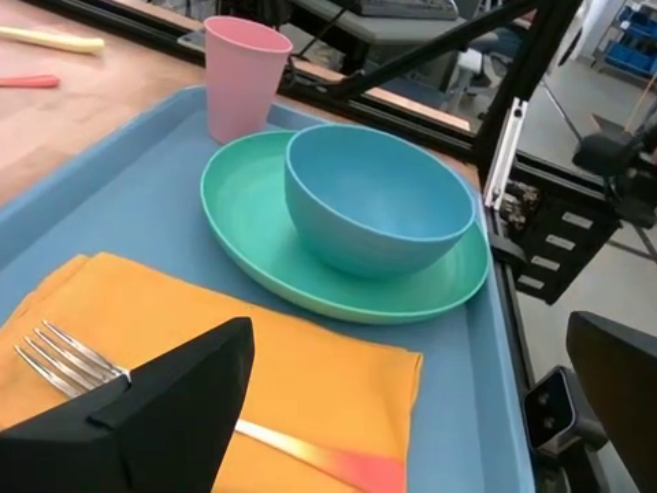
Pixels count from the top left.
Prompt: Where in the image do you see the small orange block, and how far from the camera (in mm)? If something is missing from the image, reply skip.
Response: skip

